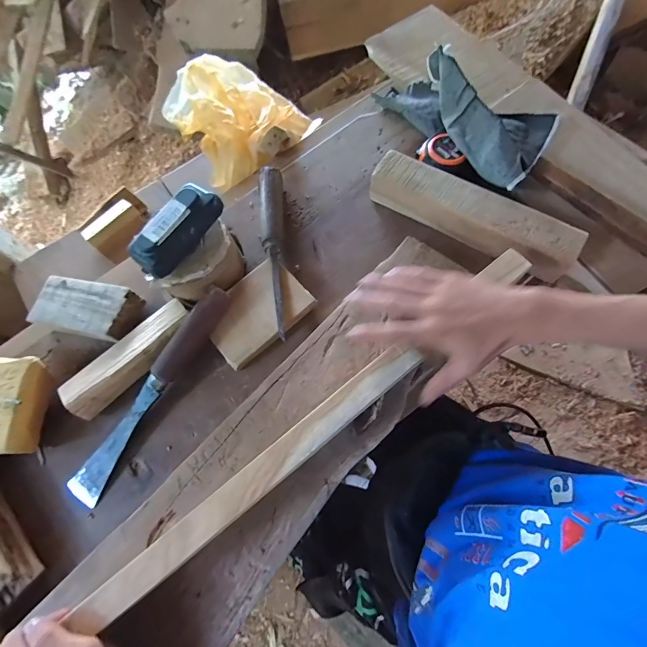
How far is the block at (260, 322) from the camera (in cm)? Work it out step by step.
Opposite edges: (215, 347), (295, 278)
True size ≈ 12.4 cm
Size in pixels = sqrt((295 - 215)^2 + (347 - 278)^2) = 106 px
Focal length ≈ 350 px
Depth = focal length * true size / size in pixels = 350 * 12.4 / 106 = 40.9 cm
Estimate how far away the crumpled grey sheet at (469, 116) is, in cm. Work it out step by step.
Opposite edges: (375, 93), (519, 184)
True size ≈ 22.0 cm
Size in pixels = sqrt((519 - 375)^2 + (184 - 93)^2) = 170 px
Depth = focal length * true size / size in pixels = 350 * 22.0 / 170 = 45.3 cm
